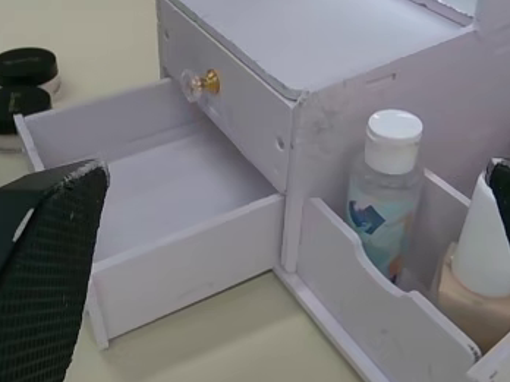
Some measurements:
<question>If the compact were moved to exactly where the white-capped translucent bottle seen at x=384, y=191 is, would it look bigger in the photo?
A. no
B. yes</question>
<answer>B</answer>
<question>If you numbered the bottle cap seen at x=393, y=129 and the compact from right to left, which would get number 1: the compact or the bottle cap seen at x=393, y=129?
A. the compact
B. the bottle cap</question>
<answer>B</answer>
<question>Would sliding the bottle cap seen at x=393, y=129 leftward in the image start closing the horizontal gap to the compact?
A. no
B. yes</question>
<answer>B</answer>
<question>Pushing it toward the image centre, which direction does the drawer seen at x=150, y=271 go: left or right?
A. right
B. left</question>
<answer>A</answer>
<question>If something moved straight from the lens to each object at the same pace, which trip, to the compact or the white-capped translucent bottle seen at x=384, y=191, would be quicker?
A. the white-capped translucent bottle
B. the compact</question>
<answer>A</answer>
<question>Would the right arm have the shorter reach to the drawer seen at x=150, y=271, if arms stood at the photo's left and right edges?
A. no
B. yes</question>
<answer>A</answer>
